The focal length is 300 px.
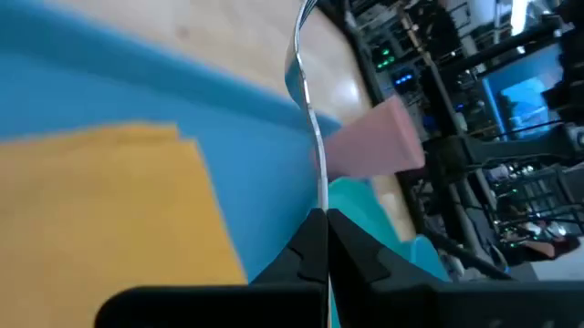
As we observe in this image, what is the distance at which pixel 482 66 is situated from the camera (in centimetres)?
104.4

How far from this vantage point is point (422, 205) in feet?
2.220

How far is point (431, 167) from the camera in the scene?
2.147ft

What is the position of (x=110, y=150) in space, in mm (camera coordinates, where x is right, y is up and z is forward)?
(-94, 8, 150)

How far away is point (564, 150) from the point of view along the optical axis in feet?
2.056

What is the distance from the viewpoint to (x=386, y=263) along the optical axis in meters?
0.065

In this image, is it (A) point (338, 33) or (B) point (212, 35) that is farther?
(A) point (338, 33)

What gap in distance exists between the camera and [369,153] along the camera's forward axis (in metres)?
0.306

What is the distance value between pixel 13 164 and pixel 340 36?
0.664 meters

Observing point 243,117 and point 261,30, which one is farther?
point 261,30

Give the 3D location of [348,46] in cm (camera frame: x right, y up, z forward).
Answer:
(12.7, 28.9, 70.0)

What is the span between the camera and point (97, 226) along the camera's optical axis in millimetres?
133

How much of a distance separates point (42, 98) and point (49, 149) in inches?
1.18

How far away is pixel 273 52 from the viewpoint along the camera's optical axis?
36.3 cm

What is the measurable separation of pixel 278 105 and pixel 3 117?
0.222 metres

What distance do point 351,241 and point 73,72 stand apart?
172mm

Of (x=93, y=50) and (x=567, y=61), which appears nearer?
(x=93, y=50)

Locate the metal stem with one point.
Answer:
(316, 138)
